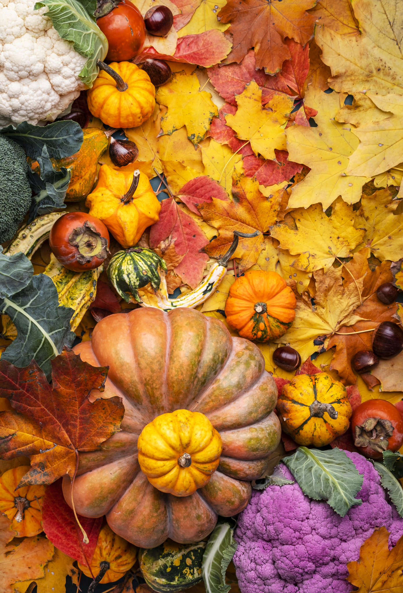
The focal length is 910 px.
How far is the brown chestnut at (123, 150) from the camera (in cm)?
103.1
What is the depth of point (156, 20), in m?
1.02
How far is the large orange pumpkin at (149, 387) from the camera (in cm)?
94.4
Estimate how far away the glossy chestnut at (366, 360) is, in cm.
104.2
